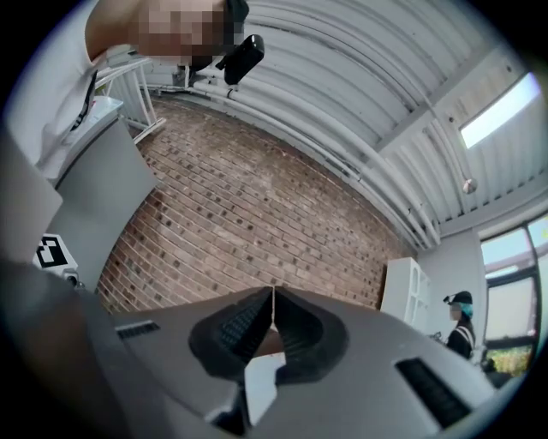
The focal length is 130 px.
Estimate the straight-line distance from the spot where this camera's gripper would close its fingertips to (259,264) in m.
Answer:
0.701

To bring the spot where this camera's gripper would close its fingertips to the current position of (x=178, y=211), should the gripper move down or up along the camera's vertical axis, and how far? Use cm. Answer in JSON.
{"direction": "up", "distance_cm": 10.9}

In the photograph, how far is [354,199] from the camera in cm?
128.7

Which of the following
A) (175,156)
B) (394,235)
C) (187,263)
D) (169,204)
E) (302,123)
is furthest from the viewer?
(394,235)

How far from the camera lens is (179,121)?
3.062ft

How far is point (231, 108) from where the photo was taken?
3.715ft

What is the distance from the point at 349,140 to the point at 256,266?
125.2cm

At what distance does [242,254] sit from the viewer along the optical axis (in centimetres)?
75.8

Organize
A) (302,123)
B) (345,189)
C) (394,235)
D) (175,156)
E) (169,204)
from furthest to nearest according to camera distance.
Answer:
1. (394,235)
2. (345,189)
3. (302,123)
4. (175,156)
5. (169,204)

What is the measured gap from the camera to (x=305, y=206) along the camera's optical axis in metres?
1.020

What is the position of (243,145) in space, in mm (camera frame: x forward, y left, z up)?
(1038, 274, 665)

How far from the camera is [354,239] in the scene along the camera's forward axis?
1.088m

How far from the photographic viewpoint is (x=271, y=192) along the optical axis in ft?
3.153

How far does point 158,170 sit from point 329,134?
154.9cm

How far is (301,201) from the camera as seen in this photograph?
1.023 m

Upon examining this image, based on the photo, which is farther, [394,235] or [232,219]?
[394,235]

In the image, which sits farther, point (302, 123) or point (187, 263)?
point (302, 123)

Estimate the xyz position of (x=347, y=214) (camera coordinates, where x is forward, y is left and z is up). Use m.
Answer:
(1.158, -0.705, 0.053)

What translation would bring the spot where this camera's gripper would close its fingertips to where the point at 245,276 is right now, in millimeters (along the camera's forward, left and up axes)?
(614, 165, -280)

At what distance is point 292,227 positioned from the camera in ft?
3.016

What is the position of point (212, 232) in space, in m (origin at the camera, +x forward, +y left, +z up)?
(0.740, 0.374, -0.076)

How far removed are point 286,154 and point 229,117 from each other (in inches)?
29.75

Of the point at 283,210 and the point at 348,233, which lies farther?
the point at 348,233

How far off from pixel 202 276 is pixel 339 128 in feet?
4.811

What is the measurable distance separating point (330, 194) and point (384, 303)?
118.8 cm

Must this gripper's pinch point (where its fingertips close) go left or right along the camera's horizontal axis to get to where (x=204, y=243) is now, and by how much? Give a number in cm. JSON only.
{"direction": "left", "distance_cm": 40.9}

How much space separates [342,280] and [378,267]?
1.894 ft
